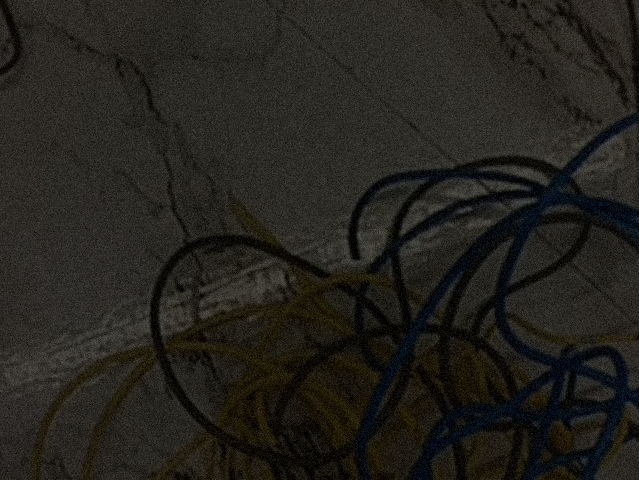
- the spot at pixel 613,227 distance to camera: 0.175 m
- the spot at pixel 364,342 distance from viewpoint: 0.172 m
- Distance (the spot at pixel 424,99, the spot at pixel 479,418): 0.074 m
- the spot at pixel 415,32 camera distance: 0.181 m
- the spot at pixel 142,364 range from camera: 0.175 m
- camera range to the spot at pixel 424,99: 0.180 m
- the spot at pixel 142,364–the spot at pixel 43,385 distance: 0.025 m
